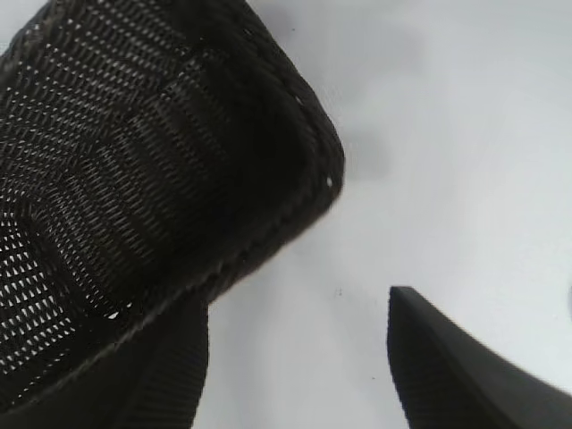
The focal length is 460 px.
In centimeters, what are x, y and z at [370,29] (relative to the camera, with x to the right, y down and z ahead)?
(5.2, -11.3, 29.7)

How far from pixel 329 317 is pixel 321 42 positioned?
182 millimetres

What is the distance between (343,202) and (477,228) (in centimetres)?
8.2

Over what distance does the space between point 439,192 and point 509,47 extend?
9.4 cm

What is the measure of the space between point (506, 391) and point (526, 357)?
23.7 cm

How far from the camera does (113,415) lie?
75mm

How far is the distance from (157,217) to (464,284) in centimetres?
20.8

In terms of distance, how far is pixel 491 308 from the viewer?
0.899 feet

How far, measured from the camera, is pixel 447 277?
281mm

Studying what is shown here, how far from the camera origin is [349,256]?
11.70 inches

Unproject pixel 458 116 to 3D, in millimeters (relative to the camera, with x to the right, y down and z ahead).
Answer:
(103, -54, 280)

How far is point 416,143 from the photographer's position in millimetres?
287

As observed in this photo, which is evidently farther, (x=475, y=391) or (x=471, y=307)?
(x=471, y=307)

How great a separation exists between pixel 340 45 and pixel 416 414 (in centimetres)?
25.5

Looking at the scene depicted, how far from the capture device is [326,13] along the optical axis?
306 millimetres

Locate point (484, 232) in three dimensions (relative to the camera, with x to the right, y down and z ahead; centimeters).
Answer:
(11.7, 1.7, 27.5)

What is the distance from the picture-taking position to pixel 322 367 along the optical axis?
0.301 m

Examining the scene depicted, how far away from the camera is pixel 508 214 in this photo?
0.272 m

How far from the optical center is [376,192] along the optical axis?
11.55 inches

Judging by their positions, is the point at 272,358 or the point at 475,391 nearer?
the point at 475,391
